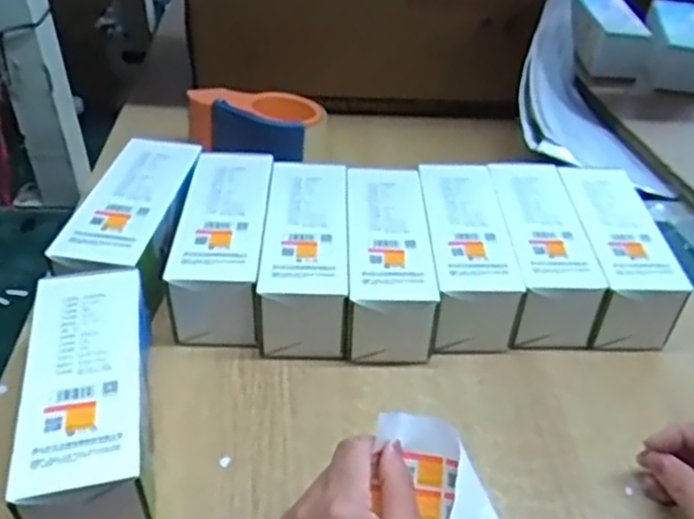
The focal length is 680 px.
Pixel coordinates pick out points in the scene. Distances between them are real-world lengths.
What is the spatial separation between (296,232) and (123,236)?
136 mm

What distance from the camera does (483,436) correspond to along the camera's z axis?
50.4 cm

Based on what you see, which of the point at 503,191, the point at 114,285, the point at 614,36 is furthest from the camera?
the point at 614,36

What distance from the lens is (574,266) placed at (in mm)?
547

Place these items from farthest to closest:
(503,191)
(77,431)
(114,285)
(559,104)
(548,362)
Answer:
1. (559,104)
2. (503,191)
3. (548,362)
4. (114,285)
5. (77,431)

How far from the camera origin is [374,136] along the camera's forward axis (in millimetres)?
847

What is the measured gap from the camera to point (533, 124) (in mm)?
717

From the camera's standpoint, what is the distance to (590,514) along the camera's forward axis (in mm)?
452

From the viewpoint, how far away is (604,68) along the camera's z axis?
3.698ft

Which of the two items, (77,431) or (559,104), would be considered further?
(559,104)

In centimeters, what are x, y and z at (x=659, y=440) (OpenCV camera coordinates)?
(21.5, 12.4, 45.0)

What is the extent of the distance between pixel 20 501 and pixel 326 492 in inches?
6.44

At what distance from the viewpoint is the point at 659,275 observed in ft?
1.78

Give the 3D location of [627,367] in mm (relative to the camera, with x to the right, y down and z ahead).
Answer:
(240, 93, 563)

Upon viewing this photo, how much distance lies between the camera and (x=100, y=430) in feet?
1.34

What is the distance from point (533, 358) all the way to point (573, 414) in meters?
0.06

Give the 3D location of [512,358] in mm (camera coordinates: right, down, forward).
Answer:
(140, 83, 561)

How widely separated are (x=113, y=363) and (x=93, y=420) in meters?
0.04

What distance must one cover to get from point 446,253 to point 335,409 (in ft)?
0.51

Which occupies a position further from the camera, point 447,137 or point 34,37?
point 447,137

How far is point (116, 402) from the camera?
1.385ft

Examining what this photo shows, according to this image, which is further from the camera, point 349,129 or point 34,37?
point 349,129

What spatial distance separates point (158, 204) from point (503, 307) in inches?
11.84
